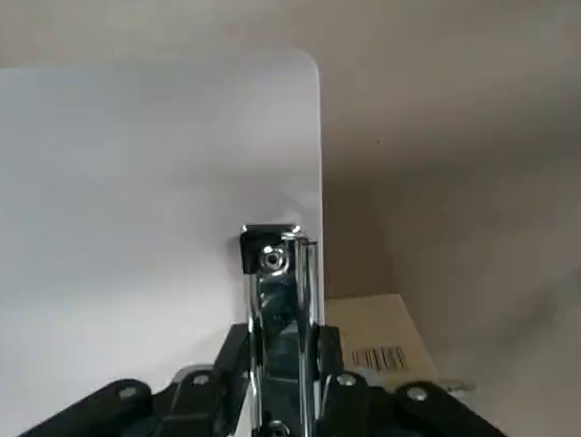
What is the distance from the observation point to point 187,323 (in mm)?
161

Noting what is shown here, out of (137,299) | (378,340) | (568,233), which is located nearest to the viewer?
(137,299)

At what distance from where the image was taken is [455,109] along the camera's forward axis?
1.647 ft

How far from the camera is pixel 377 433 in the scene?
94 millimetres

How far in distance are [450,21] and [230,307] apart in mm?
471

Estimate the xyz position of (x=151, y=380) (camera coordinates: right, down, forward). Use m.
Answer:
(-0.056, 0.066, 0.167)

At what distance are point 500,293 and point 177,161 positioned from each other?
21.41 inches

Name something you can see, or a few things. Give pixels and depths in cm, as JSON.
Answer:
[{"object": "metal clip", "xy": [276, 297], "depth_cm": 14.1}]

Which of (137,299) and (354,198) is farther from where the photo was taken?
(354,198)

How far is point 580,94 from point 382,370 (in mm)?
421

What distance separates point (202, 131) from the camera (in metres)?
0.149

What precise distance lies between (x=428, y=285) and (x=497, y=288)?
98 millimetres

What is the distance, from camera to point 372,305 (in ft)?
1.750

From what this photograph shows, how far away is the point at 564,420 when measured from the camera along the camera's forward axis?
1.987ft

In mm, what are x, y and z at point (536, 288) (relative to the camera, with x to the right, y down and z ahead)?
(345, 98, 554)

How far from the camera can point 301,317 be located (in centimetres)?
14.2

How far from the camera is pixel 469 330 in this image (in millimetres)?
575

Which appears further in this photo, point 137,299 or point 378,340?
point 378,340
